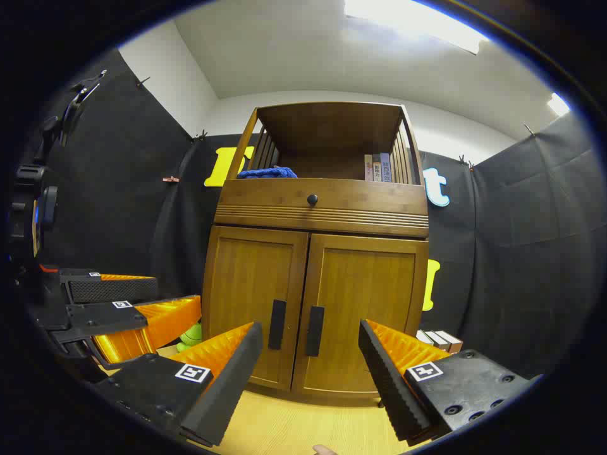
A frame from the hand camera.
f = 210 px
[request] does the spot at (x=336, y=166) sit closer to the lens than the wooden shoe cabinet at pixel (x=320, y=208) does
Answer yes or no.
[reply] No.
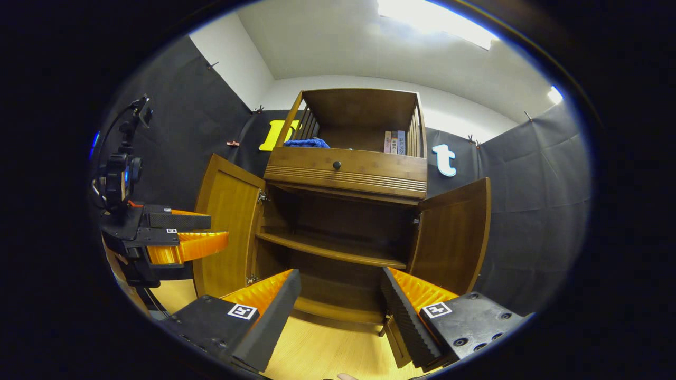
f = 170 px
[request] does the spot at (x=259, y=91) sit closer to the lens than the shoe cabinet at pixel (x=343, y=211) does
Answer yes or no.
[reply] No.
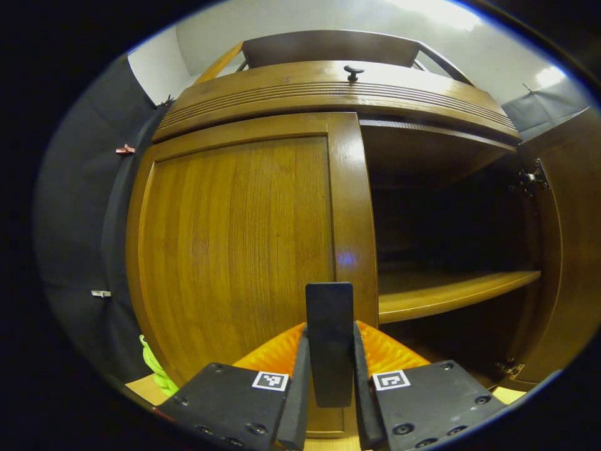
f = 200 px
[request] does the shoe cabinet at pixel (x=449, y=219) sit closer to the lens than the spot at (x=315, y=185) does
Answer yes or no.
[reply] No.
